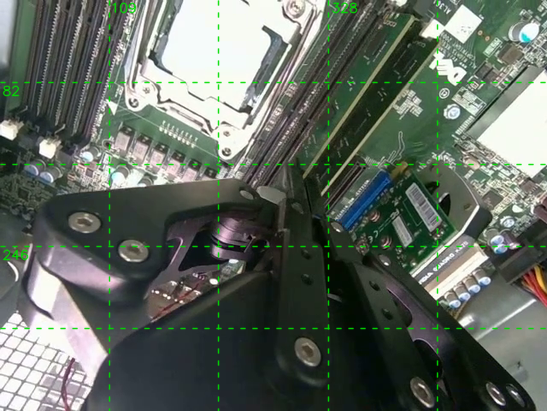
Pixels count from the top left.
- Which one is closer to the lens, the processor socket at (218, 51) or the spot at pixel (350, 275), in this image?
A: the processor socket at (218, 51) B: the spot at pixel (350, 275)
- B: the spot at pixel (350, 275)
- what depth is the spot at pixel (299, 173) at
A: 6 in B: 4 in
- A: 6 in
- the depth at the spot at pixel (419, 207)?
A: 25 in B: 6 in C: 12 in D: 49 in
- B: 6 in
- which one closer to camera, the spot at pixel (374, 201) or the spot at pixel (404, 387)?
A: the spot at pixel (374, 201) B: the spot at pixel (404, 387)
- B: the spot at pixel (404, 387)
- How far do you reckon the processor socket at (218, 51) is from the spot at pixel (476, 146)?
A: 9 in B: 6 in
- B: 6 in
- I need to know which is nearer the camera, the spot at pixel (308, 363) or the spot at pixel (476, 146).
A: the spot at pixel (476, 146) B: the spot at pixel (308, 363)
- B: the spot at pixel (308, 363)
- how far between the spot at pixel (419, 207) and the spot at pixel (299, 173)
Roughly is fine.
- 2 in
